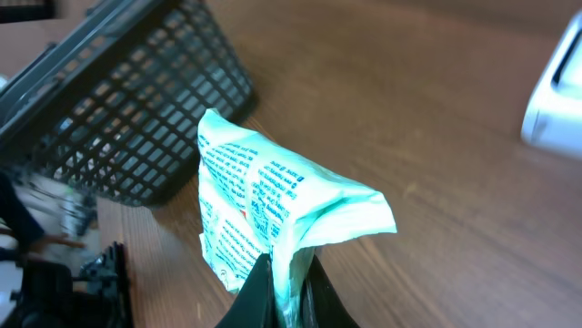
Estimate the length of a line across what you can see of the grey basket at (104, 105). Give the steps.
Physical size ≈ 34.9 cm
Edge pixels: (48, 177), (216, 24)
Size in pixels = √((216 - 48)² + (177 - 24)²) = 227 px
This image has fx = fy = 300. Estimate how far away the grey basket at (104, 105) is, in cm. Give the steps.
Distance from the camera = focal length · physical size / size in pixels = 300 · 34.9 / 227 = 46.1 cm
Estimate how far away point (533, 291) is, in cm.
26.9
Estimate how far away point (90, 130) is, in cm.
43.9
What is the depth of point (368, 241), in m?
0.364
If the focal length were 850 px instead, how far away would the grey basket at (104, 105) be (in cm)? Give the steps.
Distance from the camera = focal length · physical size / size in pixels = 850 · 34.9 / 227 = 130.7 cm
